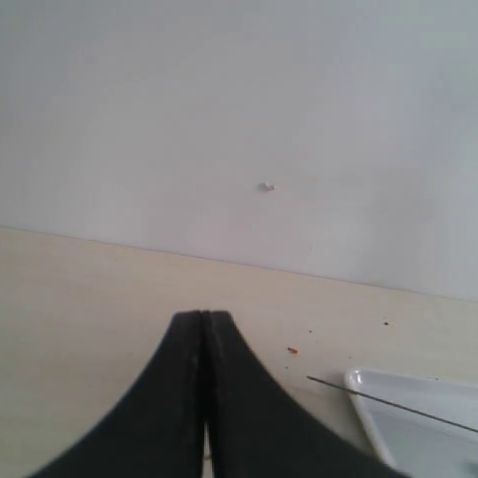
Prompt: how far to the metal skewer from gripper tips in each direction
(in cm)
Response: right 18.7cm / down 26.8cm / forward 28.8cm

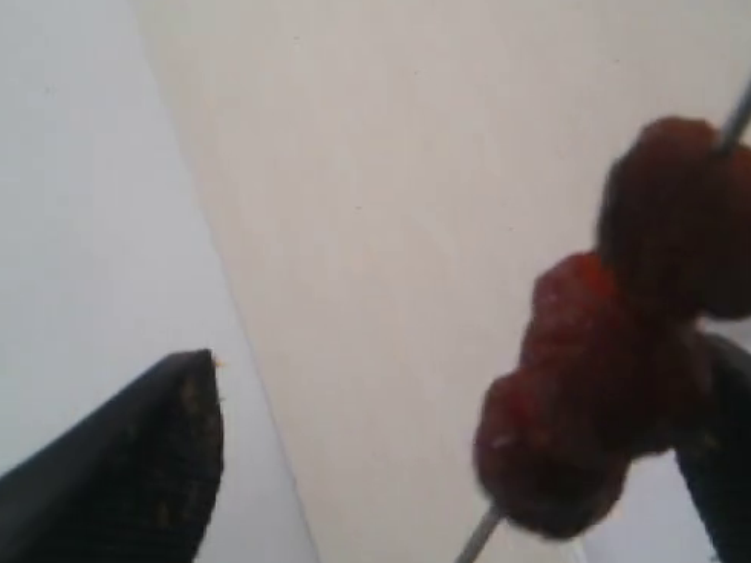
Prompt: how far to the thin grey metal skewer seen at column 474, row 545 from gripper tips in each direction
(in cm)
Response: right 1.7cm / down 19.7cm / forward 16.6cm

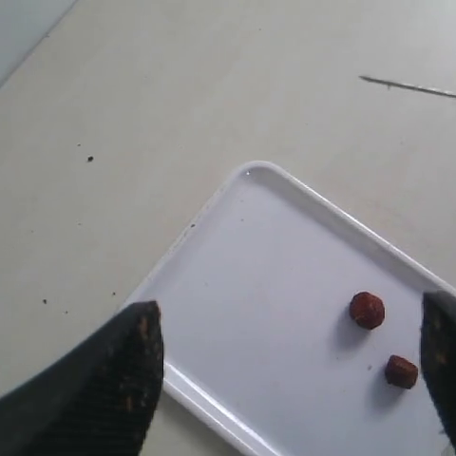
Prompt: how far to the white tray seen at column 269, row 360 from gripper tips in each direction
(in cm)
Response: left 1.3cm / down 17.1cm / forward 20.2cm

